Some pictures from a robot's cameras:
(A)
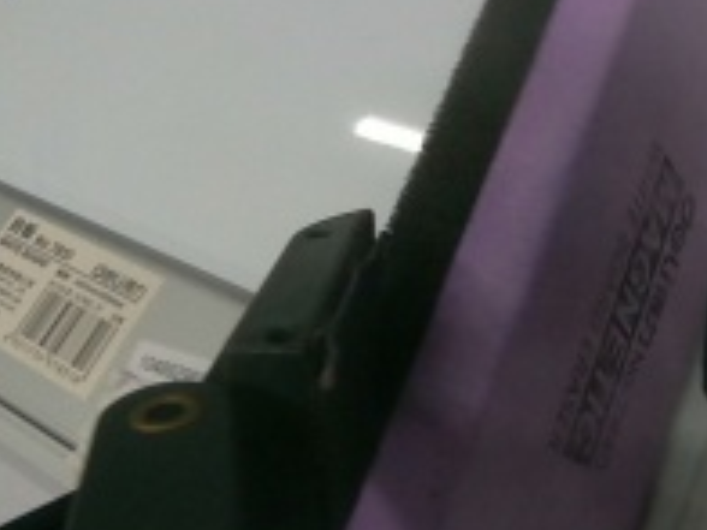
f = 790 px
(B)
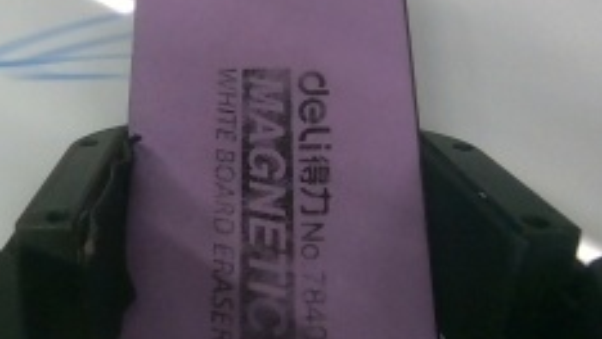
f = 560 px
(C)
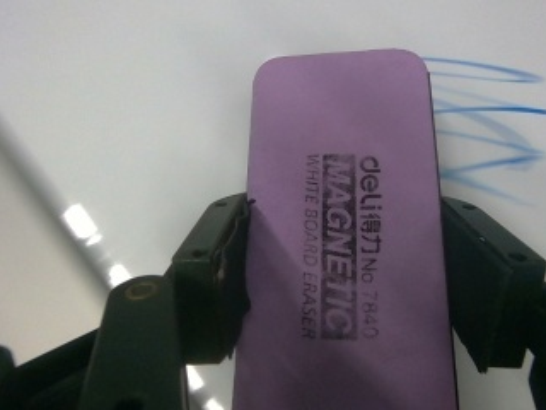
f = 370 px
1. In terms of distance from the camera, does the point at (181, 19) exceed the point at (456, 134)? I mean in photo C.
Yes
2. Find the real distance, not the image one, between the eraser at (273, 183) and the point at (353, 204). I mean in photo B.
1.2 centimetres
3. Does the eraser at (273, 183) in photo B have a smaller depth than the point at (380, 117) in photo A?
Yes
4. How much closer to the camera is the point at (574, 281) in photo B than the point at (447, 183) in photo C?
4.9 centimetres
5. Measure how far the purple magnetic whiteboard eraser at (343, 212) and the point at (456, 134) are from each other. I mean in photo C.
7.0 centimetres
